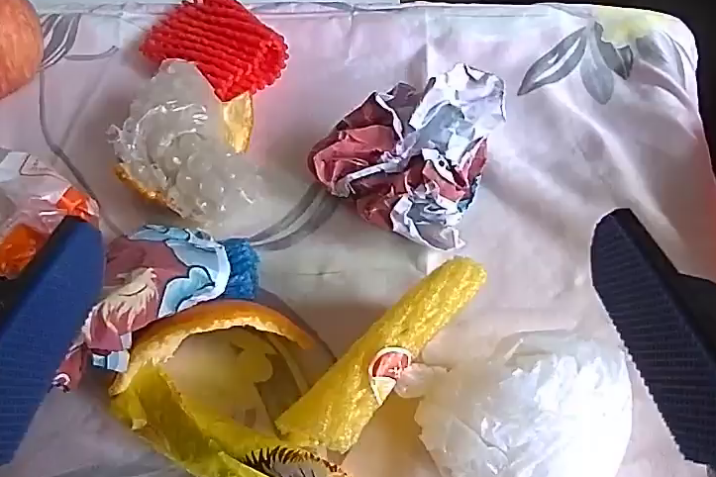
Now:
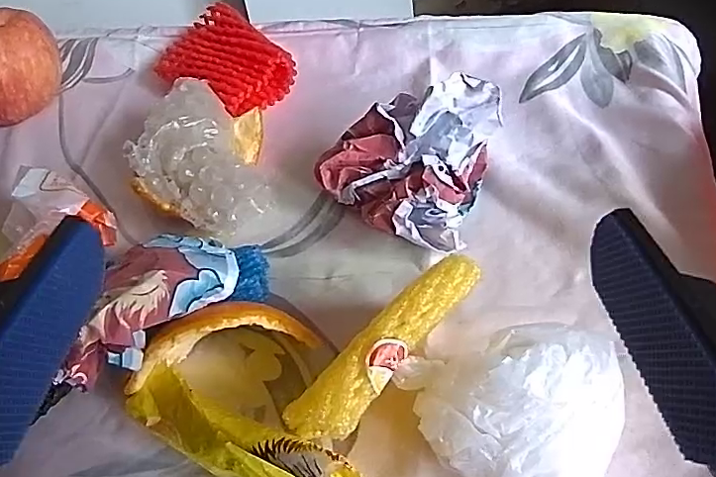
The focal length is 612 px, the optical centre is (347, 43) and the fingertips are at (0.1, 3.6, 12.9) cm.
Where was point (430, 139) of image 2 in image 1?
[430, 131]
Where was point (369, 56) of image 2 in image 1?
[363, 42]
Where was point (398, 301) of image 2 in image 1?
[401, 306]
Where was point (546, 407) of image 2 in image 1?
[556, 420]
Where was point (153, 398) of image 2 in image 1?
[140, 400]
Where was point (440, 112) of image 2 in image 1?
[441, 104]
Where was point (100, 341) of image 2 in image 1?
[86, 344]
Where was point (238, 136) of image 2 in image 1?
[227, 121]
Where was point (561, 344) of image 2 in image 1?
[571, 356]
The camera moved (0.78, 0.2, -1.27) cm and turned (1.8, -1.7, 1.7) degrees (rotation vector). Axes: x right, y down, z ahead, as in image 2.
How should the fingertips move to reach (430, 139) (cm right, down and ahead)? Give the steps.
Match in image 1: (430, 131)
Lens distortion: small
With the camera's turn undone = (430, 131) rotated by (-1.8, 1.7, -1.7) degrees = (452, 148)
Disparity in x = 452 − 430 = 22 px
Pixels from centre = 452 − 347 = 105 px
Depth = (focal length × move right − pixels from centre × move ahead) / disparity = (612 × 0.78 − 105 × (-1.27)) / 22 = (477.36 − (-133.35)) / 22 = 610.71 / 22 = 27.8 cm
Right of the camera = (x − centre x) × depth / focal length = (430 − 347) × 27.8 / 612 = 3.8 cm
Down from the camera = (y − centre y) × depth / focal length = (139 − 43) × 27.8 / 612 = 4.4 cm
From the fingertips = (right, down, depth) − fingertips = (3.8, 4.4, 27.8) − (0.1, 3.6, 12.9) = (3.7, 0.8, 14.9) cm
Would the fingertips close on that exact spot? no
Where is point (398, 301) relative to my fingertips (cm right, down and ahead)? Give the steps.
Match in image 1: (401, 306)
Lens distortion: significant, but it mostly cancels in the depth
With the camera's turn undone = (401, 306) rotated by (-1.8, 1.7, -1.7) degrees = (428, 328)
Disparity in x = 428 − 398 = 30 px
Pixels from centre = 428 − 347 = 81 px
Depth = (focal length × move right − pixels from centre × move ahead) / disparity = (612 × 0.78 − 81 × (-1.27)) / 30 = (477.36 − (-102.87)) / 30 = 580.23 / 30 = 19.3 cm
Right of the camera ≈ 1.7 cm
Down from the camera ≈ 8.7 cm
From the fingertips = (right, down, depth) − fingertips = (1.7, 8.7, 19.3) − (0.1, 3.6, 12.9) = (1.6, 5.1, 6.4) cm
Would the fingertips close on that exact spot? no
